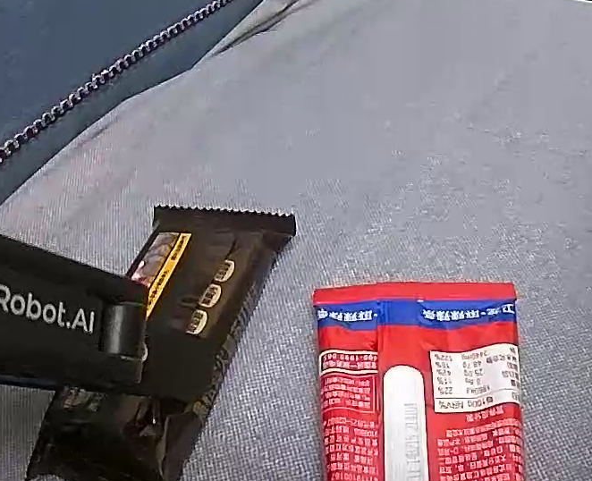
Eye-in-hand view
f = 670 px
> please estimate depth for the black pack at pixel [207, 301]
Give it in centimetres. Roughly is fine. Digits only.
22
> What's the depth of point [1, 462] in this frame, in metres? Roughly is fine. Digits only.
0.20
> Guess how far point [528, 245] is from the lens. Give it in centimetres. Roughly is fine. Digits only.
24
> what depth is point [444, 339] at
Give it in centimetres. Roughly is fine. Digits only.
17
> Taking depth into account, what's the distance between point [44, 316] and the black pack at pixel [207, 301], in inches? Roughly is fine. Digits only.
5
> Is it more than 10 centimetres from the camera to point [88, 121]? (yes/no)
yes
